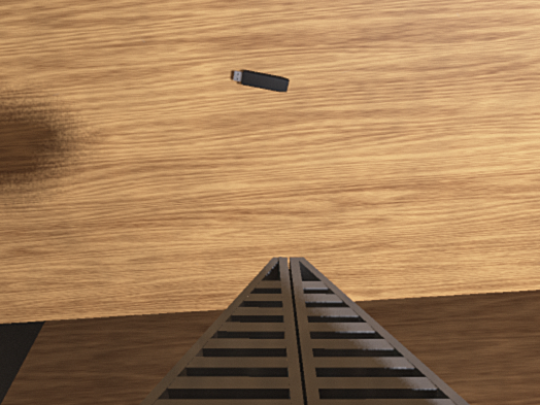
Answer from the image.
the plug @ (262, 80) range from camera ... 0.305 m
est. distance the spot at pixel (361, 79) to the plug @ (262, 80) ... 0.083 m
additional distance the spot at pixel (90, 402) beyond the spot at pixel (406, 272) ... 0.163 m
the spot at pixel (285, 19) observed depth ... 0.286 m
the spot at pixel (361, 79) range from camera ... 0.316 m
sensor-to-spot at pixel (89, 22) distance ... 0.281 m
